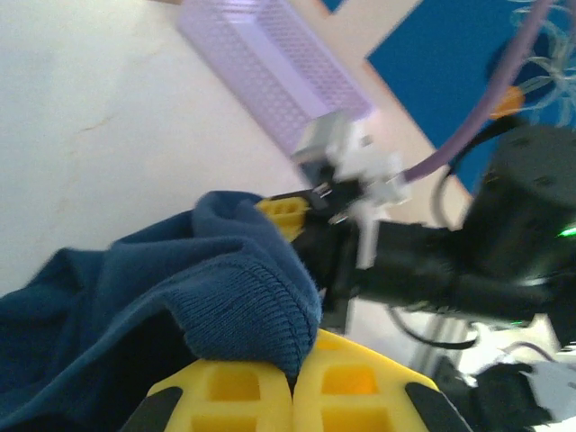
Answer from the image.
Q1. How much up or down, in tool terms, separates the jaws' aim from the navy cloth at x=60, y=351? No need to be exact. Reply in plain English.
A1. About 12 cm down.

